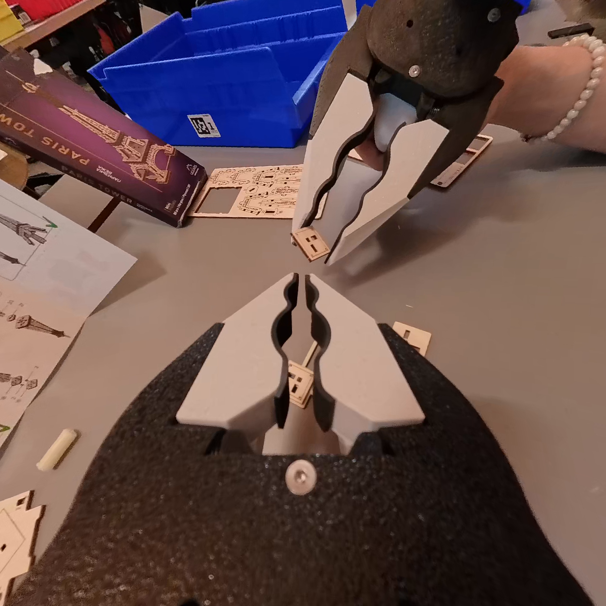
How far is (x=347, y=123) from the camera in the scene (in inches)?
5.99

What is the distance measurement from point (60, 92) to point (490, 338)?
43.9cm

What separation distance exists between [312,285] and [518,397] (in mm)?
143

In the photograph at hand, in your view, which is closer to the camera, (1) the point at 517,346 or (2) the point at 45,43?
(1) the point at 517,346

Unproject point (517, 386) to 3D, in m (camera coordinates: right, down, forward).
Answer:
(0.130, 0.051, 0.154)

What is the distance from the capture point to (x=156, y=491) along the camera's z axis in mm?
48

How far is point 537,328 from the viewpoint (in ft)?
0.552

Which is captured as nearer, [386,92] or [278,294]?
[278,294]

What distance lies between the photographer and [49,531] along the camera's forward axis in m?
0.165

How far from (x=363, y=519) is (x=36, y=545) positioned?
24.5 centimetres

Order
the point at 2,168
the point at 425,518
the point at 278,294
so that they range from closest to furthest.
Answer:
the point at 425,518, the point at 278,294, the point at 2,168

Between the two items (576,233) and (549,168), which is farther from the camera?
(549,168)

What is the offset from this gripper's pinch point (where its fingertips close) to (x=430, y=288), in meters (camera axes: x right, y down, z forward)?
(0.099, 0.003, 0.046)

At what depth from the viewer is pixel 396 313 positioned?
0.635ft

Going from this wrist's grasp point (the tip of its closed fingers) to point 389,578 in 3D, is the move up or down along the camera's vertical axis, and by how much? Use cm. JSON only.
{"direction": "down", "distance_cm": 5.6}

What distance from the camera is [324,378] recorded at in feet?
0.247

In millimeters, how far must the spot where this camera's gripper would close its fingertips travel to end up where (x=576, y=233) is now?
220

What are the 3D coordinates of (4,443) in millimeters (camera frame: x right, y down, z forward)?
(-237, 112, 202)

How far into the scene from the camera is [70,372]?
0.225 meters

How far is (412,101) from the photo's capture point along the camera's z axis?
6.09 inches

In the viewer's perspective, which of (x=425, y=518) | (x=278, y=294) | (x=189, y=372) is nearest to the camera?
(x=425, y=518)

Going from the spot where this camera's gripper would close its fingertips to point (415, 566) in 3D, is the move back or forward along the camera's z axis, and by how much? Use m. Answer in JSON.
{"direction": "back", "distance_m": 0.113}

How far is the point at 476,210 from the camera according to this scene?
227 mm

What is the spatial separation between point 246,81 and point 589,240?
0.350 m

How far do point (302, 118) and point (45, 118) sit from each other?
25.3cm

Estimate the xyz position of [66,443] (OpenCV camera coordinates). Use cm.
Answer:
(-17.4, 10.3, 18.7)

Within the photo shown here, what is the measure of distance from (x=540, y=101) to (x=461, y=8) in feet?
0.380
